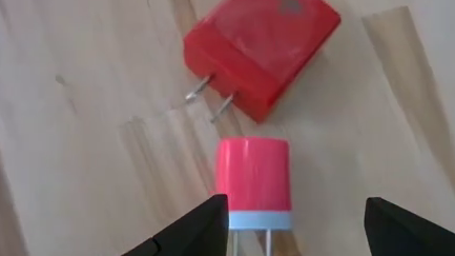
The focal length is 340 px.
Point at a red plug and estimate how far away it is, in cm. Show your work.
Location: (256, 39)
Edge pixels: (209, 13), (292, 78)
Size in the image = √((292 - 209)² + (78 - 13)²) = 105 px
True size ≈ 4.3 cm
Depth = focal length · true size / size in the image = 340 · 4.3 / 105 = 13.9 cm
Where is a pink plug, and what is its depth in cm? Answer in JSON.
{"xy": [251, 159], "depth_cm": 12.7}
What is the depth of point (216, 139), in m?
0.155
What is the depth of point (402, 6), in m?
0.191
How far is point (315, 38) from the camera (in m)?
0.144
